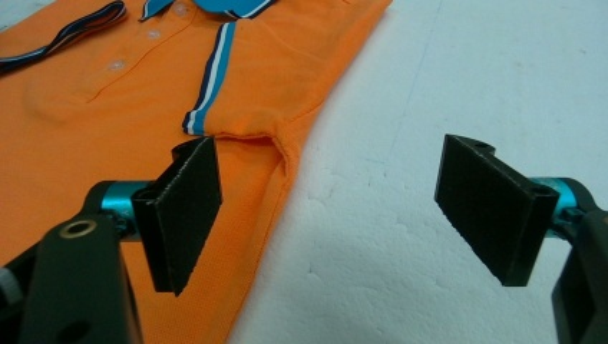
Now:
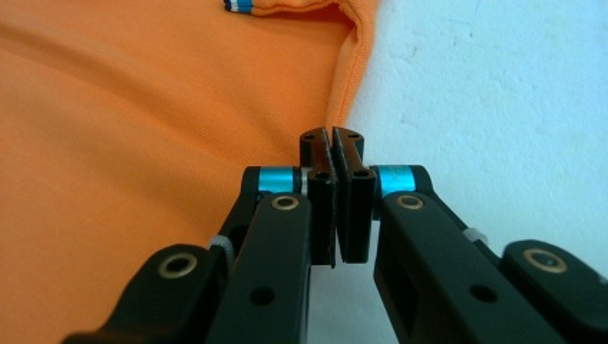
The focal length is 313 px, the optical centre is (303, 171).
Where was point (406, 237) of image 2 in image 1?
on the gripper
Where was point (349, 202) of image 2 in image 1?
moved
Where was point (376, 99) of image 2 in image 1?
[288, 246]
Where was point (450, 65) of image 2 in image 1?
[362, 207]
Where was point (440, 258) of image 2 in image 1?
on the gripper
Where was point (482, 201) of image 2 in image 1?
out of view
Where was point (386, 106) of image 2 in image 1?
[296, 254]
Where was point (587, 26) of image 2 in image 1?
hidden
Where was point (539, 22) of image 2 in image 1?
hidden
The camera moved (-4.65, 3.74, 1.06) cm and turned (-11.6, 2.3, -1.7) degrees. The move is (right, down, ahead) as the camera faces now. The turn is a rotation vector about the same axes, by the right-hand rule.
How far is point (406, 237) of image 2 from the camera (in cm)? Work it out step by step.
Match in image 1: it moves with the camera, so can't triangulate
Depth: about 6.5 cm
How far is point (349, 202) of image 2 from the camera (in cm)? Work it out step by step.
Match in image 1: it moved, so can't triangulate
Depth: about 8.7 cm
